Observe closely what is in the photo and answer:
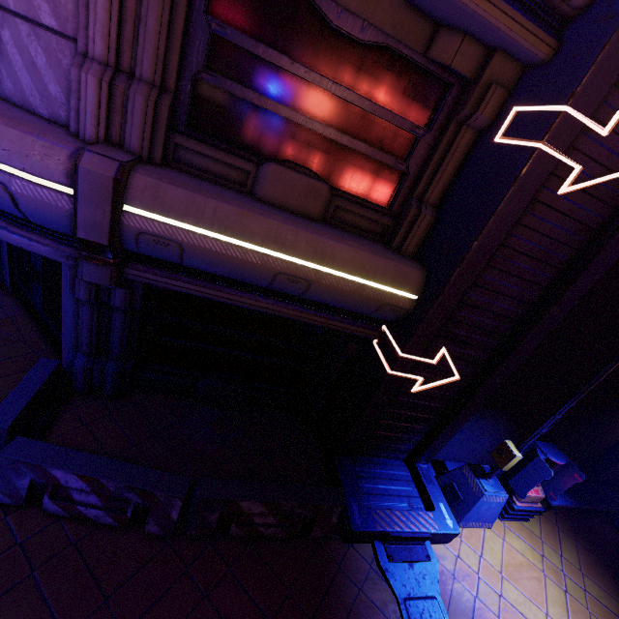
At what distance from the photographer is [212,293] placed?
198 inches

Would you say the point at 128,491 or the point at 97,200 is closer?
the point at 97,200

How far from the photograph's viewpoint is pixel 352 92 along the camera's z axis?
179 inches

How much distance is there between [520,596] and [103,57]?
11094 mm

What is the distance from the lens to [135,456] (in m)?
5.54

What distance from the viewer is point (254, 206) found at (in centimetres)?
443

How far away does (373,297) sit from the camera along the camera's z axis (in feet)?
16.7

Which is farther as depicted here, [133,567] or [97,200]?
[133,567]

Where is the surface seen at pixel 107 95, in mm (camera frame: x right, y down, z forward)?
(-2457, -2611, 3771)

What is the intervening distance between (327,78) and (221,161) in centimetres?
191

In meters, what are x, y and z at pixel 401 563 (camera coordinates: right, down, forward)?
(1.67, 4.60, 5.61)

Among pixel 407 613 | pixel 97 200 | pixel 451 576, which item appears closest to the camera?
pixel 97 200

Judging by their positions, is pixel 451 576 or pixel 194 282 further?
pixel 451 576

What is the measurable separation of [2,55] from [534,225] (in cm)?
762

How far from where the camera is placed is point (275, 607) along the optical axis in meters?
4.54

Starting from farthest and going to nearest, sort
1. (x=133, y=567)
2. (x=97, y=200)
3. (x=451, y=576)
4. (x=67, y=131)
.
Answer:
(x=451, y=576) → (x=133, y=567) → (x=67, y=131) → (x=97, y=200)

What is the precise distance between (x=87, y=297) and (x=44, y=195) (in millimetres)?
1884

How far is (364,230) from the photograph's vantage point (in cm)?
557

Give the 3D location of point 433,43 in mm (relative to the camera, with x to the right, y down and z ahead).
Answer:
(1725, -3699, 4297)

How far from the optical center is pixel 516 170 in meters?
4.03

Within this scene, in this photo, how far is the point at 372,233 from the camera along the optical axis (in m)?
5.62

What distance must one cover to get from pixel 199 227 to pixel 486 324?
504cm

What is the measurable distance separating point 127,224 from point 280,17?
3.37 meters
